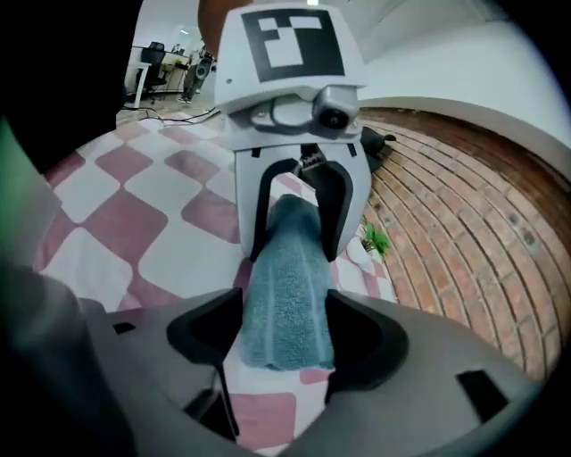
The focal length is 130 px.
The roll seen at x=287, y=308 and the spot at pixel x=229, y=211 sit about 14 centimeters from each other.
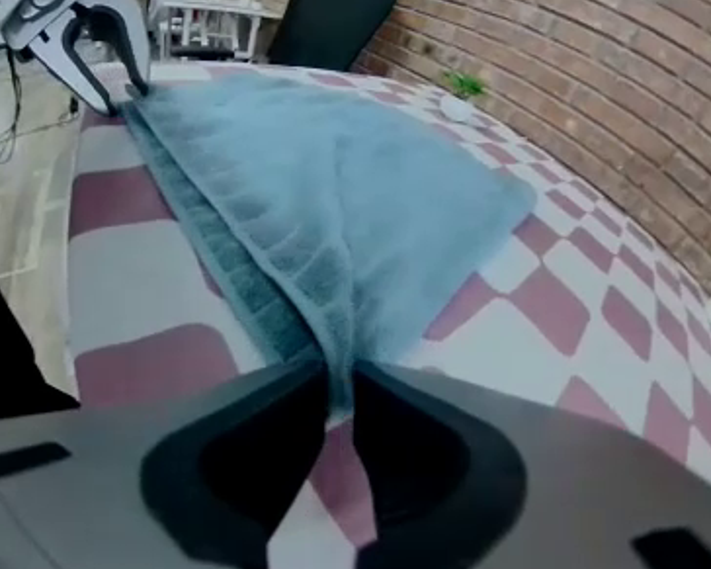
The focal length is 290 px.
The towel seen at x=325, y=186 and the spot at pixel x=243, y=122 sit about 12 centimeters from each other.
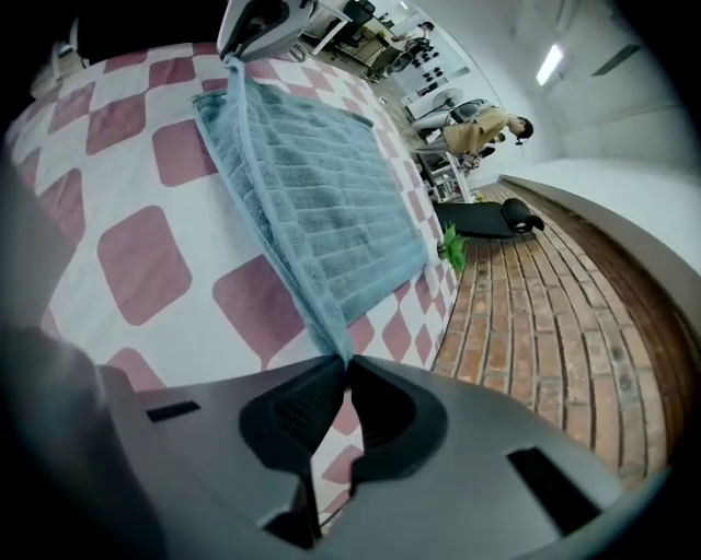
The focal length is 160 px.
The spot at pixel x=425, y=374 and the towel seen at x=319, y=197 sit about 19 centimeters from each other.
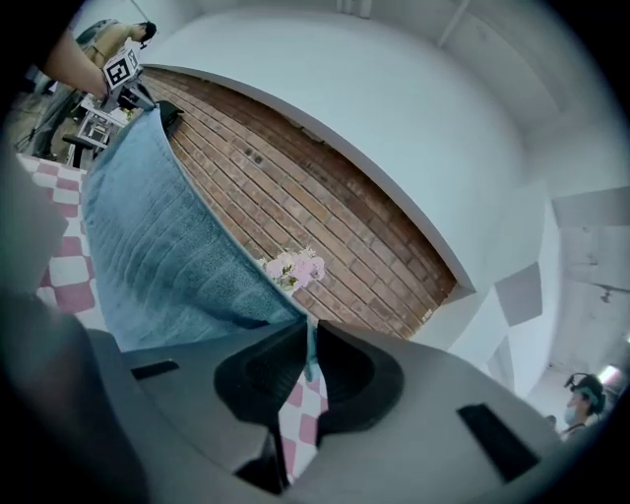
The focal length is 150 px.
The spot at pixel x=341, y=221 and the spot at pixel x=391, y=190 sit about 22 centimeters from each other.
